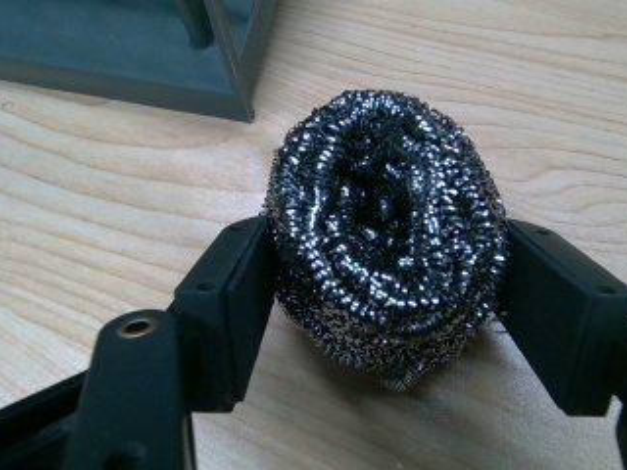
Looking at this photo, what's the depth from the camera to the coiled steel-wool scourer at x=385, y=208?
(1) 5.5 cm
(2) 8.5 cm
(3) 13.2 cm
2
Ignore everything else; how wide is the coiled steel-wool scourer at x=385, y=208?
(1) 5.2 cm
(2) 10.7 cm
1
